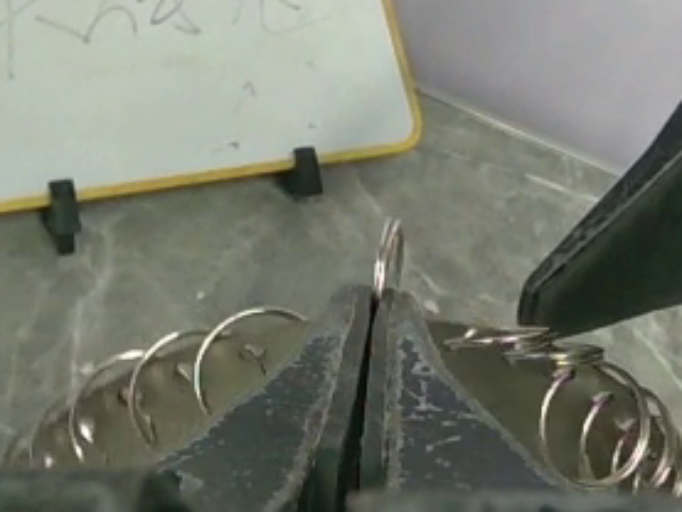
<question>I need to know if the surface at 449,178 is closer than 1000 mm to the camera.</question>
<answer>Yes</answer>
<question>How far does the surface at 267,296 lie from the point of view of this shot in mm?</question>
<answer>558 mm</answer>
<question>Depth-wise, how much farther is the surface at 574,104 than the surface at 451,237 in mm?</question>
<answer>121 mm</answer>
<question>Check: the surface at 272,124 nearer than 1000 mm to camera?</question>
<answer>Yes</answer>
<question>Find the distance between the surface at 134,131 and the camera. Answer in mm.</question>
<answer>572 mm</answer>
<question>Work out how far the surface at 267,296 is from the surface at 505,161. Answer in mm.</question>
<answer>221 mm</answer>
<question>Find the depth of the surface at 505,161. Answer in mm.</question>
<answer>682 mm</answer>
